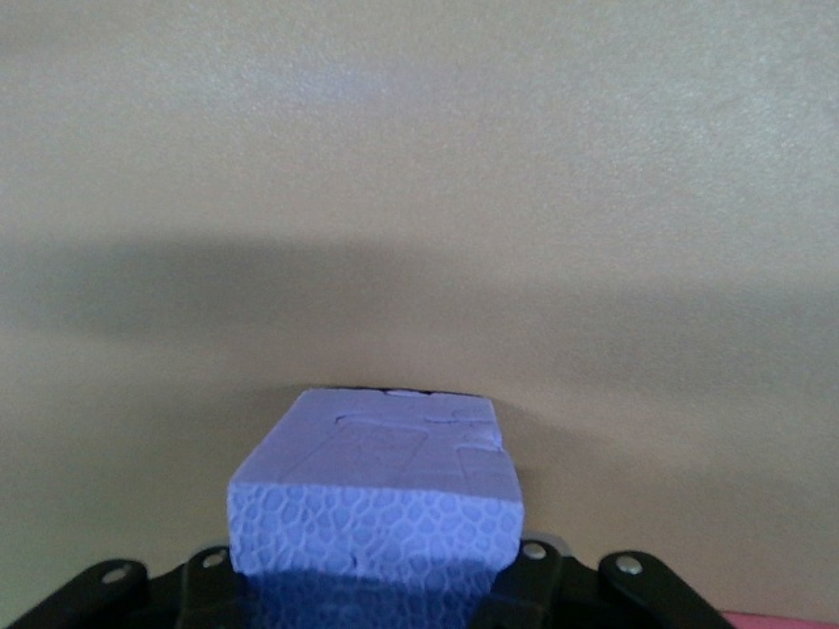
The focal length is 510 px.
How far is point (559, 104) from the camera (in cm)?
14.2
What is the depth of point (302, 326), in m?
0.165
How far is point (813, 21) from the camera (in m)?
0.131
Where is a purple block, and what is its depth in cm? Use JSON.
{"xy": [371, 485], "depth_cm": 10.3}
